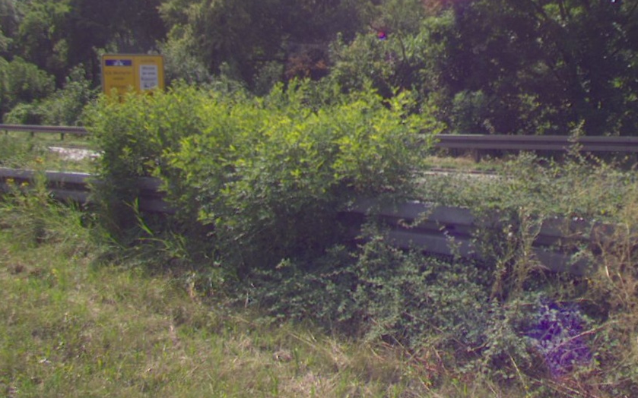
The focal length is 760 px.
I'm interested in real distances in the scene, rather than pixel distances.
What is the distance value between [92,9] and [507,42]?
58230 millimetres

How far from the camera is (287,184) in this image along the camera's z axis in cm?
516

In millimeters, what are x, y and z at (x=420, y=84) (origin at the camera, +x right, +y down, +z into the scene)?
(3264, -3561, 24035)

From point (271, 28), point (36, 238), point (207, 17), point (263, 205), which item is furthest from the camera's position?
point (271, 28)

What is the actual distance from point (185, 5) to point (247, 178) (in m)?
44.3

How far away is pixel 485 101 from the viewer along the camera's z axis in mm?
19042

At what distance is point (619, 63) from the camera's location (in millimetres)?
17697

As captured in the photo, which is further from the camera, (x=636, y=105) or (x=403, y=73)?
(x=403, y=73)

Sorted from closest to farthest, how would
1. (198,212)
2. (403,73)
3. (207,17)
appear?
(198,212) → (403,73) → (207,17)

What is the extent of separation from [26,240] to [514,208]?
5493 mm

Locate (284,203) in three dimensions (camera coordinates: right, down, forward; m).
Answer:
(-0.22, 0.02, 5.01)

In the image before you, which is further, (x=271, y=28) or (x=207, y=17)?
(x=271, y=28)

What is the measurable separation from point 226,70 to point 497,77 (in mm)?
20756

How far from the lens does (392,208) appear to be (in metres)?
4.64

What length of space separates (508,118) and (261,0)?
75.7 ft

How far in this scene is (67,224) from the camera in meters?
7.58

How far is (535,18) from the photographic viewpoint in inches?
790

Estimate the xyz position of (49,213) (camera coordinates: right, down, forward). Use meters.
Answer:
(-2.73, 0.11, 8.19)

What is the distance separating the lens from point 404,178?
16.3 ft

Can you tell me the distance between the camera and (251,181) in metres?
5.10

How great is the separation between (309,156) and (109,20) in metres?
77.4

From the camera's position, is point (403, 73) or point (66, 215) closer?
point (66, 215)

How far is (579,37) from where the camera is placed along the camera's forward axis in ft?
58.0
